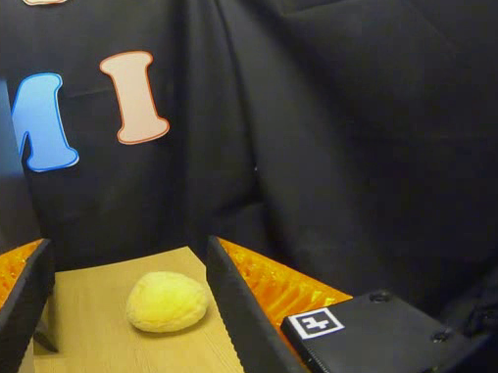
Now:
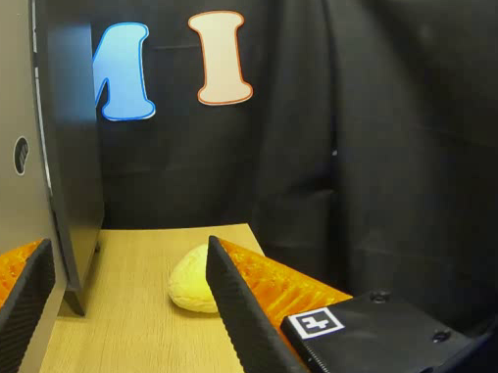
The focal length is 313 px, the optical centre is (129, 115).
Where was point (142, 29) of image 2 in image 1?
[56, 79]
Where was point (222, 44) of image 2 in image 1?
[134, 84]
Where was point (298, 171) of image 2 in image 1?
[225, 191]
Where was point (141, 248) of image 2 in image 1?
[91, 284]
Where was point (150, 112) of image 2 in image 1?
[73, 158]
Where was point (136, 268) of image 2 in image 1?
[92, 303]
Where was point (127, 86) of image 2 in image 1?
[48, 137]
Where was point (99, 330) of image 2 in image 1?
[77, 361]
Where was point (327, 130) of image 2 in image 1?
[246, 149]
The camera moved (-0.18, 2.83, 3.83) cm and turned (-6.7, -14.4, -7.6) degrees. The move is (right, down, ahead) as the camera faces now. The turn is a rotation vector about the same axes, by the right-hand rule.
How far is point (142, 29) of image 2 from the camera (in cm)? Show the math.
Match in image 1: (56, 79)
Lens distortion: too large to triangulate
Depth: about 78.5 cm
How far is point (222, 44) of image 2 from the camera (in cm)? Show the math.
Match in image 1: (134, 84)
Lens distortion: too large to triangulate
Depth: about 78.1 cm
